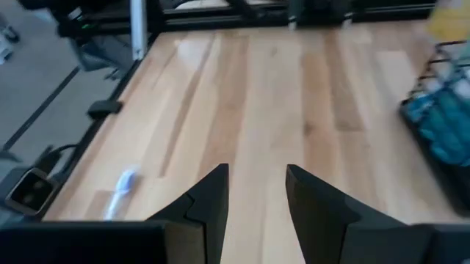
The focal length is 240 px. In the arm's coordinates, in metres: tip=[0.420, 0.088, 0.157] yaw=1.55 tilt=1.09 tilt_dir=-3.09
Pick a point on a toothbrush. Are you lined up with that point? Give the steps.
Toothbrush: at (126, 180)
Going straight down, the gripper lands at: (268, 262)
Error right in the image ~ -0.169 m
Error up in the image ~ 0.094 m
Image right, in the arm's axes = (cos(yaw), sin(yaw)) = (cos(1.55), sin(1.55)) = (0.021, 1.000)
Image up, in the arm's axes = (-sin(yaw), cos(yaw)) = (-1.000, 0.021)
Move = error right * image right + error up * image up = -0.169 * (0.021, 1.000) + 0.094 * (-1.000, 0.021) = (-0.098, -0.167) m
New position = tip + move = (0.420, 0.088) + (-0.098, -0.167) = (0.322, -0.079) m
Distance to move = sqrt((-0.098)**2 + (-0.167)**2) = 0.194 m
Lined up (within 0.02 m)? 0.194 >= 0.02, so no
